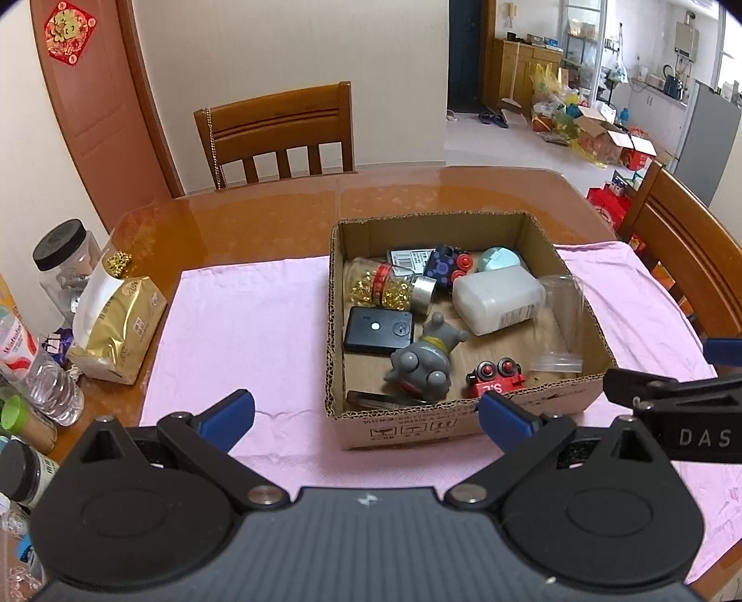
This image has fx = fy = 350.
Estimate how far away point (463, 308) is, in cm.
34.0
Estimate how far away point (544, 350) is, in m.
0.325
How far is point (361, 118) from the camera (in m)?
1.844
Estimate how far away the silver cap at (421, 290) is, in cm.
34.1
